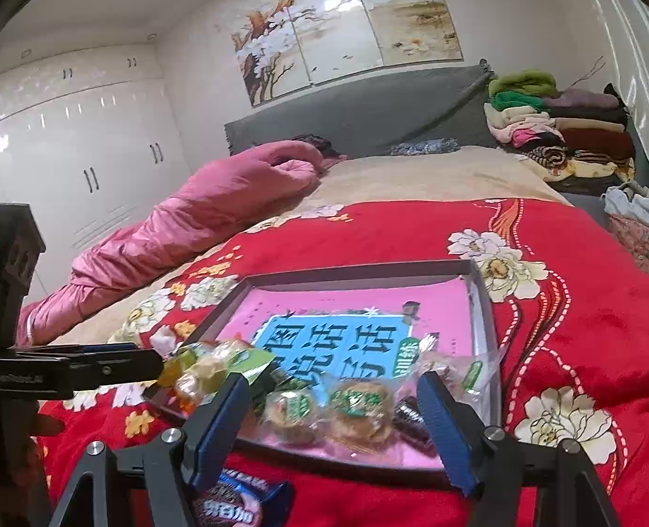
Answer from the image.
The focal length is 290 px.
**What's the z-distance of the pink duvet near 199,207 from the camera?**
77.1 cm

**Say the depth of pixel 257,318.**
34.6 cm

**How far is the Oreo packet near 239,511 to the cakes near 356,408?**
10.1 cm

